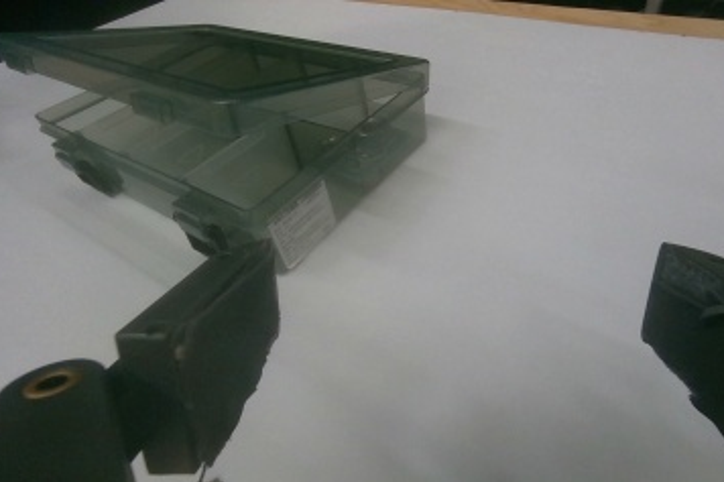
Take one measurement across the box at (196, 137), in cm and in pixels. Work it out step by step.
Real size ≈ 21.4 cm
Edges: (40, 113), (392, 169)
Size in pixels = √((392 - 40)² + (169 - 113)²) = 356 px
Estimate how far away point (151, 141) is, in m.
0.27
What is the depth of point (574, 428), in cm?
14.3
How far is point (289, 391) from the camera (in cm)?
16.3
